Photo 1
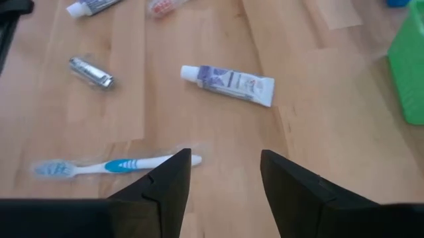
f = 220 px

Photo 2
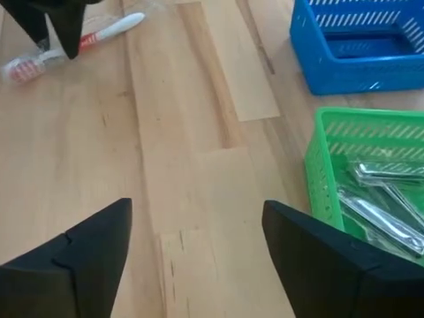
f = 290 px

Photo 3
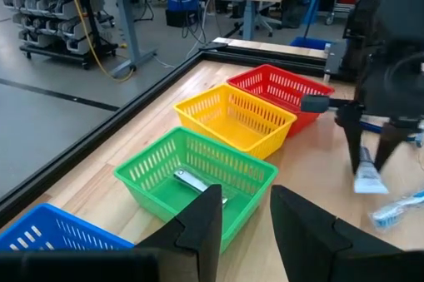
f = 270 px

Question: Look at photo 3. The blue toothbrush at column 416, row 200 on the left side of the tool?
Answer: no

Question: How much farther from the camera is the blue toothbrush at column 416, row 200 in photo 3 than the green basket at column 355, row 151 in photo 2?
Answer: 9.1 cm

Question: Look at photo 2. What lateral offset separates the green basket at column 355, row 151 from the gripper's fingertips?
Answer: right: 14.0 cm

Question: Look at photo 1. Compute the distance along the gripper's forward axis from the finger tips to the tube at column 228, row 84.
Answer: 12.9 cm

